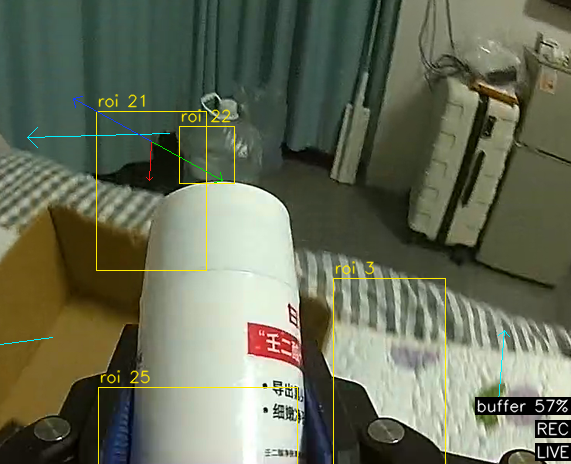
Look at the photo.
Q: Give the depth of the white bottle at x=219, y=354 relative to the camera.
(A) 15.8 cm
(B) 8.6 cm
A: B
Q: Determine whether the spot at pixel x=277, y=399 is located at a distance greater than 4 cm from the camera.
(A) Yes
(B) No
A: A
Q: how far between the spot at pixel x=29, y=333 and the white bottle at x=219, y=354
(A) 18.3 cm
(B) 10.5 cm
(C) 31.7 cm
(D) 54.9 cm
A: C
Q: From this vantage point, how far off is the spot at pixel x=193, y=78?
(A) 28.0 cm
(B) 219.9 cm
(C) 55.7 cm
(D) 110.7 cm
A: B
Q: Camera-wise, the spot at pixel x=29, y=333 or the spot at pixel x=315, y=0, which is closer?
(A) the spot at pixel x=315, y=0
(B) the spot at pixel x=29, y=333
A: B
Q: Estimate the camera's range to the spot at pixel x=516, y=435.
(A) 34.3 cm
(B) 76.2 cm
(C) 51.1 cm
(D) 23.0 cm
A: A
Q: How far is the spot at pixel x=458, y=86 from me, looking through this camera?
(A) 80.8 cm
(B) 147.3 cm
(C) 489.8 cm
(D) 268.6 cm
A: B
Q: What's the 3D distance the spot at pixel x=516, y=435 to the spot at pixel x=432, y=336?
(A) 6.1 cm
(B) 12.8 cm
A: B
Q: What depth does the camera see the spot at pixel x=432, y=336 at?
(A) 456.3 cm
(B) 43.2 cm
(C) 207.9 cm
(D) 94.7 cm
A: B
